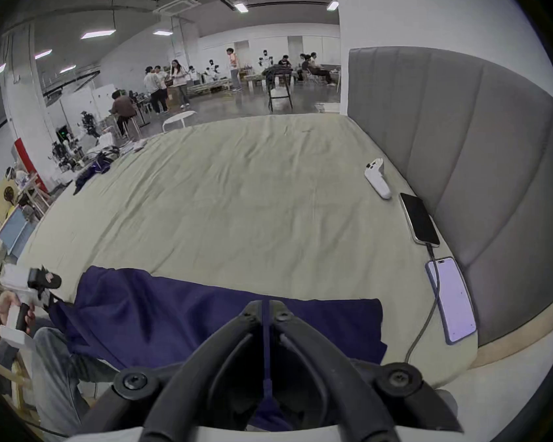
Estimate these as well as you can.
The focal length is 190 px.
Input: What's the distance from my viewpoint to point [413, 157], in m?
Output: Maybe 0.392 m.
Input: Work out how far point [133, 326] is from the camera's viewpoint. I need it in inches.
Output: The camera is 8.7 in from point [133, 326].
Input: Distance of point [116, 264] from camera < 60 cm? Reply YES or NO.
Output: YES.
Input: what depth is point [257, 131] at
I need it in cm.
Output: 73.9 cm from the camera.
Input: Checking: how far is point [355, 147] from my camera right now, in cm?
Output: Somewhere near 58.7 cm.
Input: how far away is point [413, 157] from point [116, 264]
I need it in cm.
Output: 78.3 cm
